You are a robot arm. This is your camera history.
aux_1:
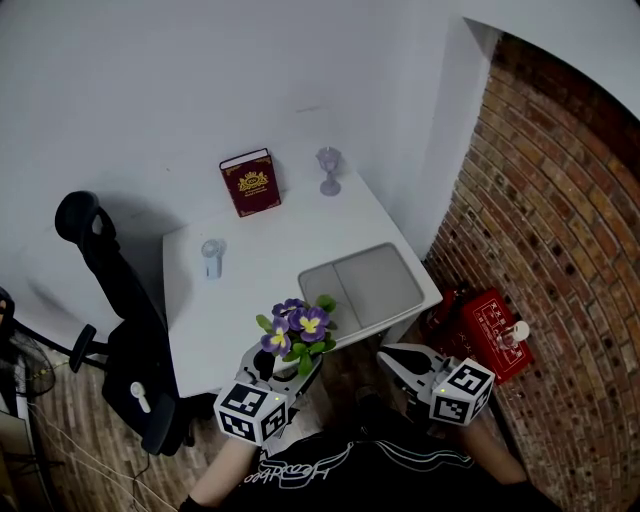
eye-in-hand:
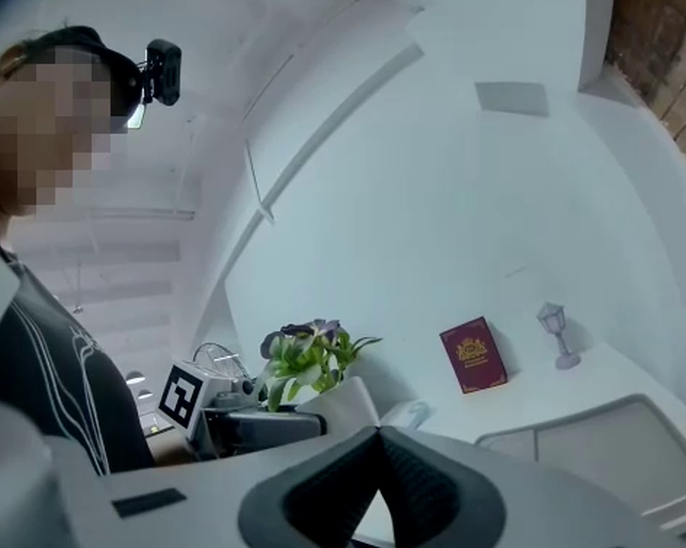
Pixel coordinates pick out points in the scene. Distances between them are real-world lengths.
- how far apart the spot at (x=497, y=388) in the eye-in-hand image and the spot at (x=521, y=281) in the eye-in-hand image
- 33.5cm
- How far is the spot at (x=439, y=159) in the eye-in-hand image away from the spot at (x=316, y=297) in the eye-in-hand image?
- 82.6cm
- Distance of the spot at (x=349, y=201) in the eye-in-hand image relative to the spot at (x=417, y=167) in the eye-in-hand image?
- 33.5cm
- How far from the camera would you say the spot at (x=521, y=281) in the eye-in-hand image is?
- 52.4cm
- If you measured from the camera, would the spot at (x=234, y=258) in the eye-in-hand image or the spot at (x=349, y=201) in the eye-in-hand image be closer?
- The spot at (x=349, y=201) in the eye-in-hand image
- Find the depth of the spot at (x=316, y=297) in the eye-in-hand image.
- 112.5cm
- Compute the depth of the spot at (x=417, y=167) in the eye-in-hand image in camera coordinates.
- 76.9cm
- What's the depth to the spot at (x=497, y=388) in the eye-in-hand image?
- 47.9cm
